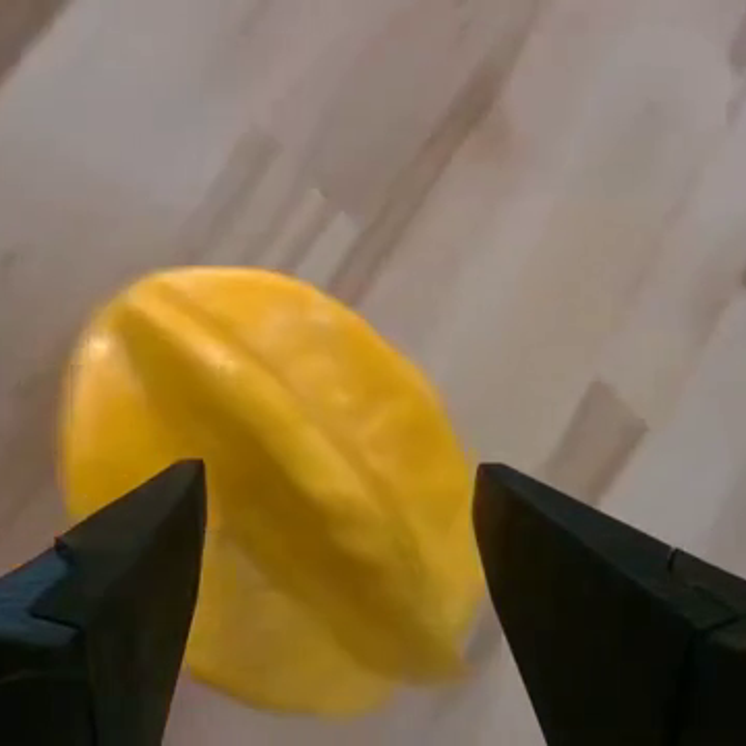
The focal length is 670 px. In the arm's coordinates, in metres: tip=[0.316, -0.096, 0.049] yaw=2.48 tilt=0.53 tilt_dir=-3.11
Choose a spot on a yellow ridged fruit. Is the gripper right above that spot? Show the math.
Yellow ridged fruit: pixel (233, 374)
Spot straight below the gripper: (299, 476)
Offset right in the picture ≈ -0.010 m
Offset up in the picture ≈ 0.020 m
Picture right, in the arm's axes = (cos(yaw), sin(yaw)) = (cos(2.48), sin(2.48)) = (-0.789, 0.614)
Picture up, in the arm's axes = (-sin(yaw), cos(yaw)) = (-0.614, -0.789)
Move = offset right * picture right + offset up * picture up = -0.010 * (-0.789, 0.614) + 0.020 * (-0.614, -0.789) = (-0.004, -0.022) m
Target = tip + move = (0.316, -0.096) + (-0.004, -0.022) = (0.312, -0.118) m
Distance to move = sqrt((-0.004)^2 + (-0.022)^2) = 0.022 m
Lined up (within 0.02 m)? 0.022 >= 0.02, so no
